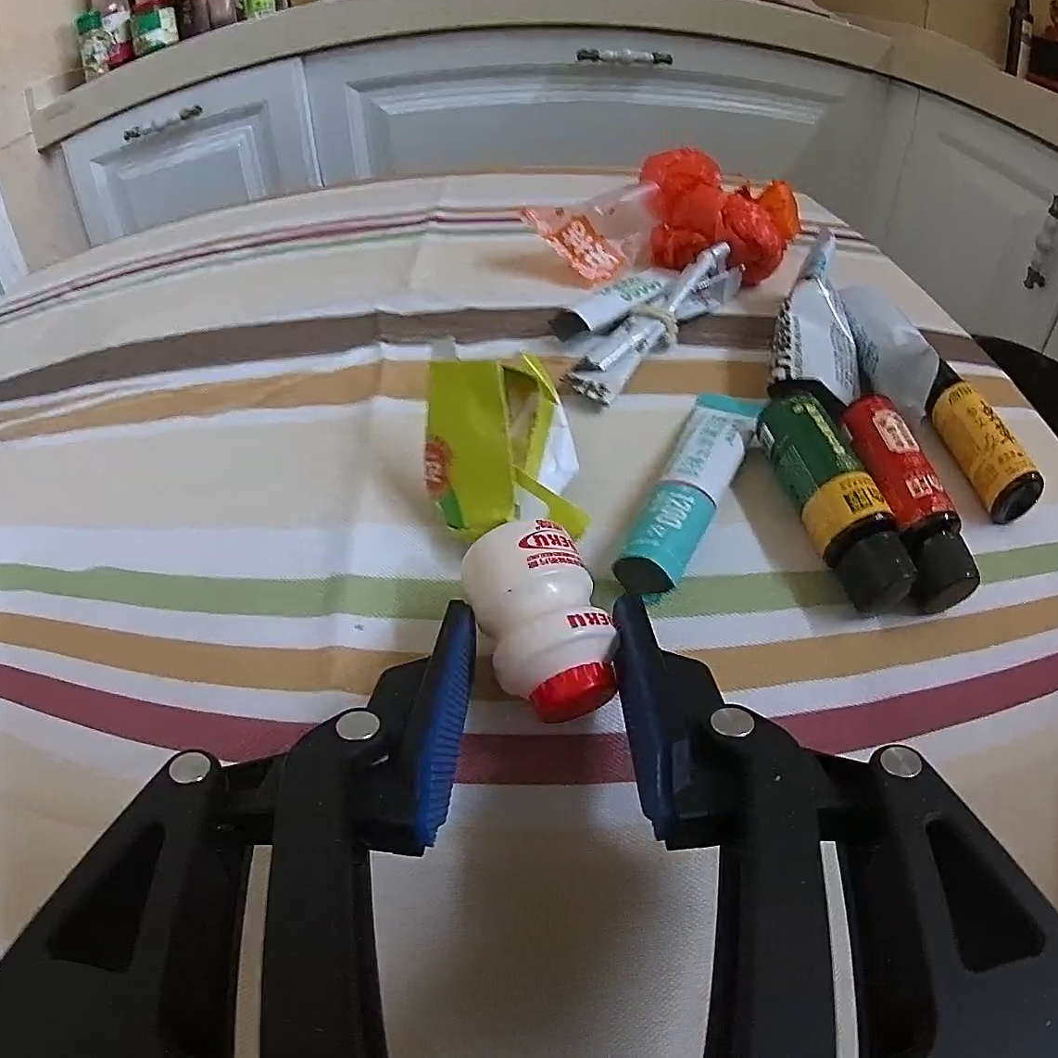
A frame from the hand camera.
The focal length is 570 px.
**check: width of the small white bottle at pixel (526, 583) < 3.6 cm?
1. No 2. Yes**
2.

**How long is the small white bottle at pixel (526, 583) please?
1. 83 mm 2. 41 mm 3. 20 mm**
2.

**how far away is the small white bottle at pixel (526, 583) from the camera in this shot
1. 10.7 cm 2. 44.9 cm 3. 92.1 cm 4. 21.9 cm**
1.

